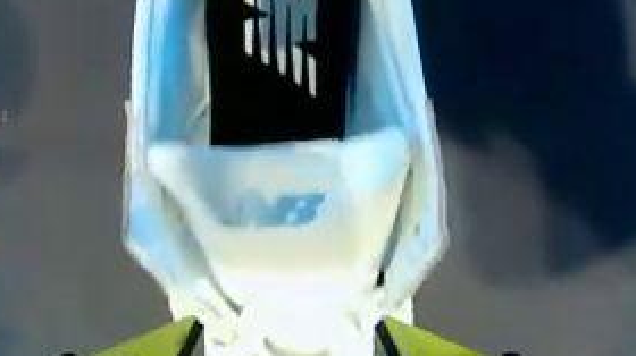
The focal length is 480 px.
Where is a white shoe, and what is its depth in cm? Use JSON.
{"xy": [289, 241], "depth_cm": 13.5}
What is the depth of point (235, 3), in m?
0.178
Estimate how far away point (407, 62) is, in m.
0.132
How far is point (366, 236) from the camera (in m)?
0.133
